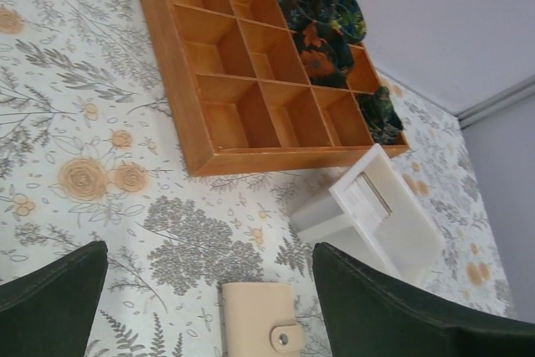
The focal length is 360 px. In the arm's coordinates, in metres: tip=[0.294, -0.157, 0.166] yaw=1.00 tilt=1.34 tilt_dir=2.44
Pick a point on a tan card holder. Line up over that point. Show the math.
Tan card holder: pixel (264, 331)
Going straight down, the gripper lands at: (109, 305)
Gap right in the picture ≈ 0.136 m
Gap up in the picture ≈ -0.014 m
Picture right, in the arm's axes = (cos(yaw), sin(yaw)) = (cos(1.00), sin(1.00)) = (0.540, 0.841)
Picture up, in the arm's axes = (-sin(yaw), cos(yaw)) = (-0.841, 0.540)
Move = gap right × picture right + gap up × picture up = 0.136 × (0.540, 0.841) + (-0.014) × (-0.841, 0.540) = (0.085, 0.107) m
New position = tip + move = (0.294, -0.157) + (0.085, 0.107) = (0.379, -0.050) m
Length of the move = √(0.085² + 0.107²) = 0.137 m
Already lined up (within 0.02 m)? 0.137 ≥ 0.02, so no
